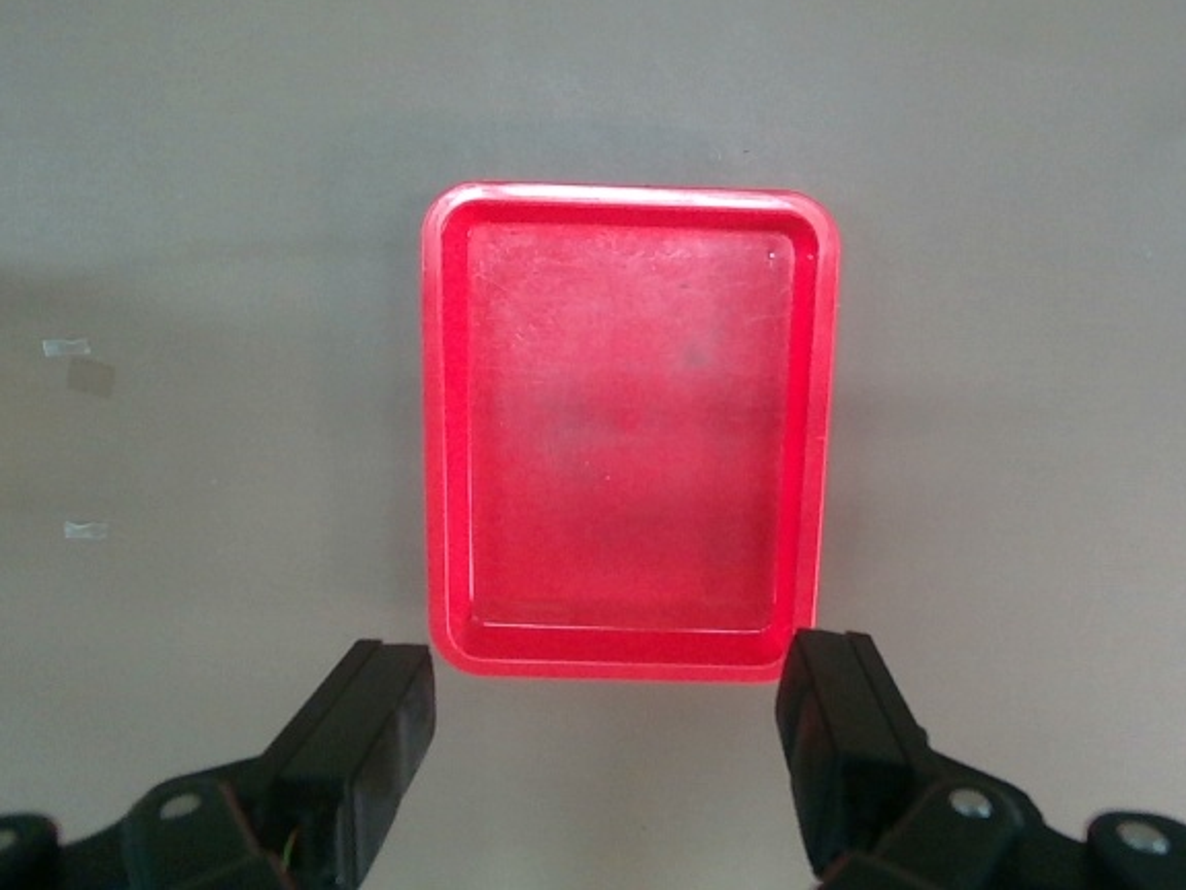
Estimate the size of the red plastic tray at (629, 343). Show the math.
Physical span ≈ 32.9 cm
Edges: (618, 676), (632, 188)
Span in pixels = √((632 - 618)² + (676 - 188)²) = 488 px
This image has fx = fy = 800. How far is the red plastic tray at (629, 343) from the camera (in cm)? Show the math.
Distance from the camera = focal length × physical span / span in pixels = 800 × 32.9 / 488 = 53.9 cm
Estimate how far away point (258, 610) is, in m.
0.576
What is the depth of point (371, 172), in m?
0.522
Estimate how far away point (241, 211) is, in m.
0.526
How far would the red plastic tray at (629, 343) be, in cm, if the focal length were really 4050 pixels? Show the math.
Distance from the camera = focal length × physical span / span in pixels = 4050 × 32.9 / 488 = 273.0 cm
